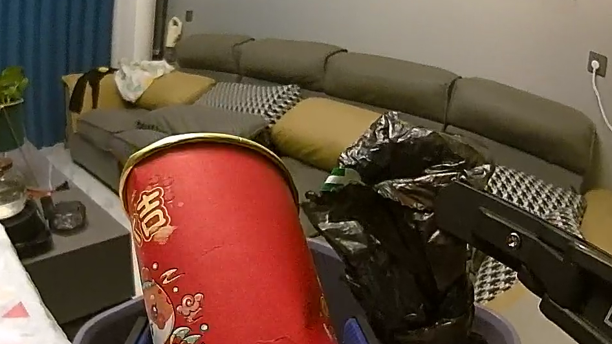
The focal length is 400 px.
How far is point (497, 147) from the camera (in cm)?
129.3
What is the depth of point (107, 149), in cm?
191.5
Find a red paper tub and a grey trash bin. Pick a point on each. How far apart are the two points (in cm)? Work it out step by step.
Red paper tub: pixel (234, 296), depth ≈ 8.9 cm
Grey trash bin: pixel (101, 335), depth ≈ 23.2 cm
Gap in the image plane ≈ 10.5 cm
Depth gap = 23.2 − 8.9 = 14.3 cm
Straight-line distance = √(gap in the image plane² + depth gap²) = √(10.5² + 14.3²) = 17.7 cm
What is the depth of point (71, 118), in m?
2.288
